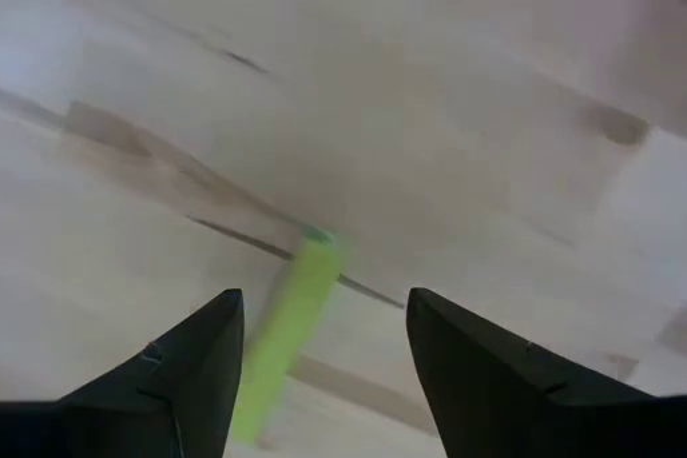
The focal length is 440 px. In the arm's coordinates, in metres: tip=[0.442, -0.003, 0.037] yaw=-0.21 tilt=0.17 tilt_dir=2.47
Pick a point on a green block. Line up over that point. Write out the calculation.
Green block: at (285, 327)
Going straight down, the gripper lands at: (344, 252)
Offset right in the picture ~ -0.020 m
Offset up in the picture ~ -0.026 m
Picture right, in the arm's axes = (cos(yaw), sin(yaw)) = (cos(-0.21), sin(-0.21)) = (0.978, -0.208)
Picture up, in the arm's axes = (-sin(yaw), cos(yaw)) = (0.208, 0.978)
Move = offset right * picture right + offset up * picture up = -0.020 * (0.978, -0.208) + (-0.026) * (0.208, 0.978) = (-0.025, -0.021) m
Goal = tip + move = (0.442, -0.003) + (-0.025, -0.021) = (0.417, -0.024) m
Length of the move = sqrt((-0.025)**2 + (-0.021)**2) = 0.033 m
Lined up to begin with (within 0.02 m)? 0.033 >= 0.02, so no
